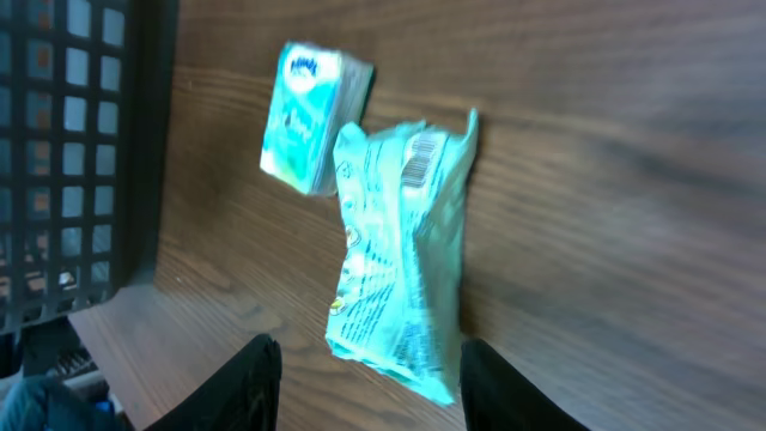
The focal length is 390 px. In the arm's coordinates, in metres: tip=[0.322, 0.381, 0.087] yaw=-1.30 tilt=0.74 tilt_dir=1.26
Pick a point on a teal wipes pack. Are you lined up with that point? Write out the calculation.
Teal wipes pack: pixel (402, 167)
Going straight down, the gripper lands at: (510, 286)
Gap right in the picture ≈ -0.040 m
Gap up in the picture ≈ 0.051 m
Picture right, in the arm's axes = (cos(yaw), sin(yaw)) = (cos(-1.30), sin(-1.30)) = (0.267, -0.964)
Picture up, in the arm's axes = (-sin(yaw), cos(yaw)) = (0.964, 0.267)
Move = gap right · picture right + gap up · picture up = -0.040 · (0.267, -0.964) + 0.051 · (0.964, 0.267) = (0.038, 0.052) m
Target = tip + move = (0.322, 0.381) + (0.038, 0.052) = (0.360, 0.433) m
Length of the move = √(0.038² + 0.052²) = 0.064 m
Lined up (within 0.02 m)? 0.064 ≥ 0.02, so no
